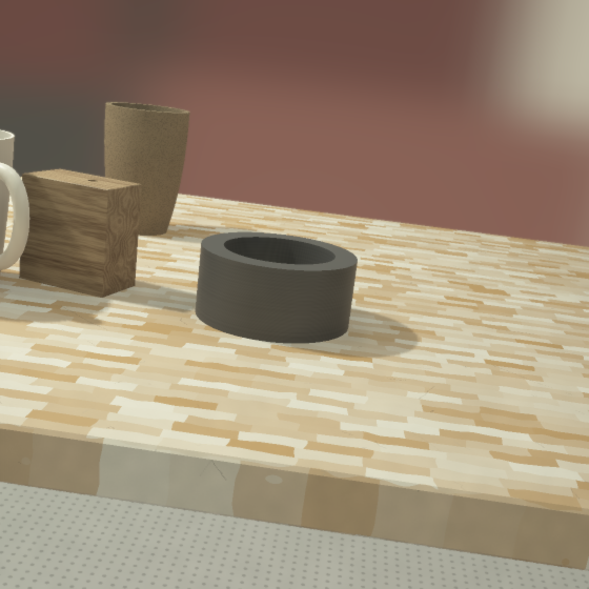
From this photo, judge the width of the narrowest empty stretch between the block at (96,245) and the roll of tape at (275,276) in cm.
5.7cm
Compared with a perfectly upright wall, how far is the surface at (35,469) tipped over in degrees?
0°
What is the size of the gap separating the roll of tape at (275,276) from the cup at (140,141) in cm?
18.1cm
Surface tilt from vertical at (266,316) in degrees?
0°
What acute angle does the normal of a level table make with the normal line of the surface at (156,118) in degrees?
90°
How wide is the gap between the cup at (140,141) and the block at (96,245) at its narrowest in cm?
13.4cm
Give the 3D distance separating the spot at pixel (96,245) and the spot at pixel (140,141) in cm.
20.0cm
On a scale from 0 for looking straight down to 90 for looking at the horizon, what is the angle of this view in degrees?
75°
